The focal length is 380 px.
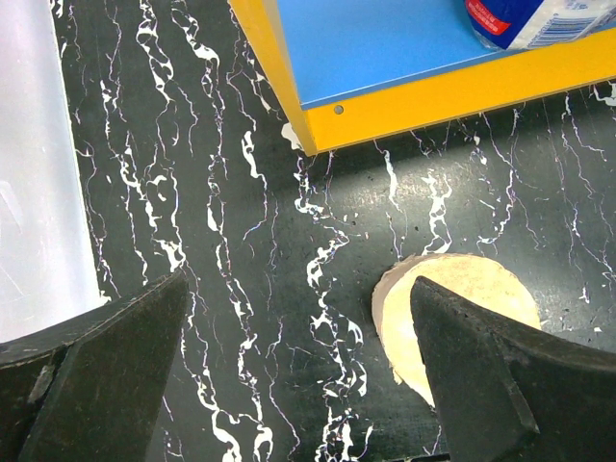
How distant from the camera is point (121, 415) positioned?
3.81 inches

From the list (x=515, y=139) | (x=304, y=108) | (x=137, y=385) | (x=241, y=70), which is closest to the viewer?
(x=137, y=385)

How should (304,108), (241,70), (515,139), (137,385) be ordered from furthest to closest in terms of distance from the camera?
(241,70) > (515,139) > (304,108) > (137,385)

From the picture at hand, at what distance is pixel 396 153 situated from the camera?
39.0 centimetres

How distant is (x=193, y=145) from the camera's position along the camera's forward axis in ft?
1.375

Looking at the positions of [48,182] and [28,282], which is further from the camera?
[48,182]

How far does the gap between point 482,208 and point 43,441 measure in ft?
1.279

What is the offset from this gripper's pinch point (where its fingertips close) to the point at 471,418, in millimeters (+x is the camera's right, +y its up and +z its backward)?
(44, -27, 56)

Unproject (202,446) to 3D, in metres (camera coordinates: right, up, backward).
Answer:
(-0.108, -0.233, -0.409)

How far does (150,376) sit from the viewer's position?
11.5cm

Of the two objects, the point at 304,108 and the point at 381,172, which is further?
the point at 381,172

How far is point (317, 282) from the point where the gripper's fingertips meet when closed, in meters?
0.251

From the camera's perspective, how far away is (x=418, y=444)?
0.380m

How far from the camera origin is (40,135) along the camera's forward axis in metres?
0.441

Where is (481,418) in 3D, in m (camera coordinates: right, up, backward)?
(0.043, -0.044, -0.088)

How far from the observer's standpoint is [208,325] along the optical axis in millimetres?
412

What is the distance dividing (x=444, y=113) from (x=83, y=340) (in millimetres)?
379

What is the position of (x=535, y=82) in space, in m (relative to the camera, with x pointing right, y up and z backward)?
(0.229, 0.148, -0.364)

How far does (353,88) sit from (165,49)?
28.1cm

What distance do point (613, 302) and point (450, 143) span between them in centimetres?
21.8

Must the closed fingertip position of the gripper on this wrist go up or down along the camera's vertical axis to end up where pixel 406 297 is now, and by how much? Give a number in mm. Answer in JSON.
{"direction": "down", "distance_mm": 30}

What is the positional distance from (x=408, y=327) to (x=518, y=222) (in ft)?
0.599

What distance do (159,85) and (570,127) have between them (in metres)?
0.437

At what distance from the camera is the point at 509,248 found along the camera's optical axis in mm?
373

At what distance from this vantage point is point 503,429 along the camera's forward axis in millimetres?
79

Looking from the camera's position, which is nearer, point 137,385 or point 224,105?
point 137,385

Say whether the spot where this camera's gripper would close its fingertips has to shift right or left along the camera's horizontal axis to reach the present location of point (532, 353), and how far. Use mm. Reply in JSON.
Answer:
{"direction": "right", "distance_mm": 46}
